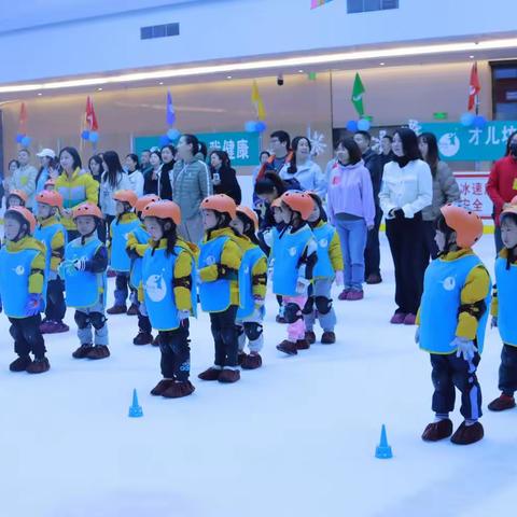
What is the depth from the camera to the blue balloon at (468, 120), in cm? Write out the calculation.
Opposite edges: (459, 119), (476, 119)
Actual size across the line of sight ≈ 26.4 cm
Size in the image = 476 - 459 = 17 px
Focal length ≈ 940 px
Depth = focal length * actual size / size in the image = 940 * 26.4 / 17 = 1459.8 cm
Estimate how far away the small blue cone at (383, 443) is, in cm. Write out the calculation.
Opposite edges: (383, 424), (383, 459)
Actual size across the line of sight ≈ 15.8 cm
Size in the image = 459 - 424 = 35 px
Depth = focal length * actual size / size in the image = 940 * 15.8 / 35 = 424.3 cm
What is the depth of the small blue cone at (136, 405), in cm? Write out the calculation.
Opposite edges: (135, 389), (135, 417)
Actual size across the line of sight ≈ 15.2 cm
Size in the image = 417 - 389 = 28 px
Depth = focal length * actual size / size in the image = 940 * 15.2 / 28 = 510.3 cm
